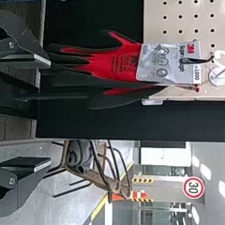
Am I right that pixel (221,71) is closer to the camera than pixel (97,197), or not?
=> Yes
Am I right that pixel (70,131) is closer to the camera than the gloves at (114,64), or not?
=> No
Am I right that pixel (90,196) is closer to the camera than pixel (38,132), or not?
=> No
Depth to pixel (152,60), please.
=> 28.4 cm
Estimate depth: pixel (153,78).
=> 26.8 cm
How distant is pixel (152,60) from the gloves at (114,64)?
=> 5.5 cm
How far is pixel (90,196) to pixel (97,197)?
=> 30.5 cm
What's the distance between pixel (221,71) and pixel (153,78)?
=> 13.9 cm
